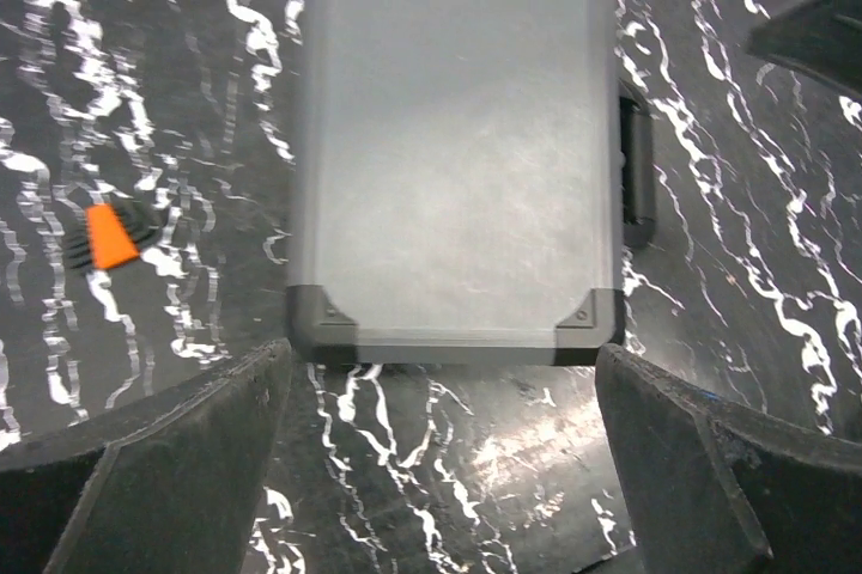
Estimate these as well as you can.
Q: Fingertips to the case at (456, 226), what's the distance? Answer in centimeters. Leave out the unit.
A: 18.2
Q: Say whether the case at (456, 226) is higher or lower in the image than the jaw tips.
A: higher
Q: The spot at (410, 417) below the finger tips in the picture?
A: yes
